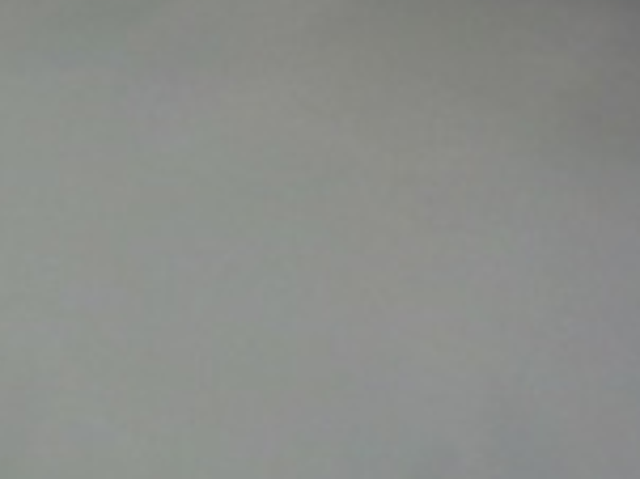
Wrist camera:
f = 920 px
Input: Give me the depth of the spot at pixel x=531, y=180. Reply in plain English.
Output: From the viewpoint of this photo, the spot at pixel x=531, y=180 is 0.274 m away.
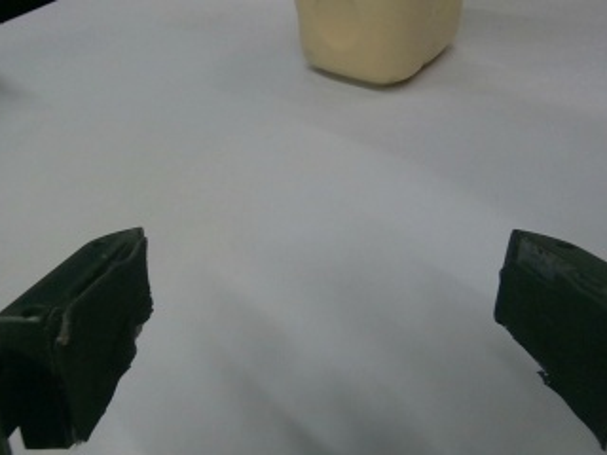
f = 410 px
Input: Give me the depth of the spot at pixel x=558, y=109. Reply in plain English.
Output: From the viewpoint of this photo, the spot at pixel x=558, y=109 is 0.218 m away.
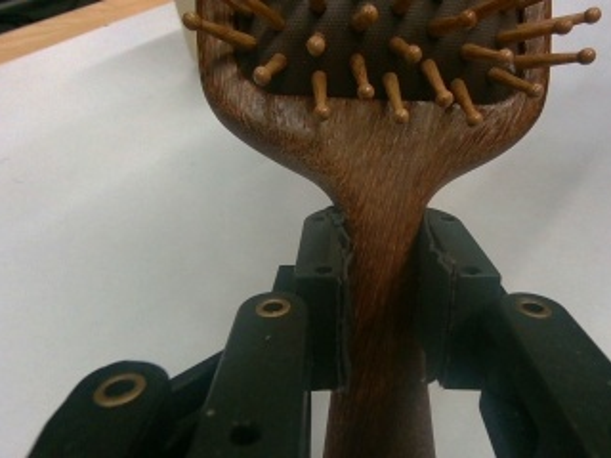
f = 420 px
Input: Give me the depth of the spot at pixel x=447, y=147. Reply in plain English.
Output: From the viewpoint of this photo, the spot at pixel x=447, y=147 is 0.086 m away.
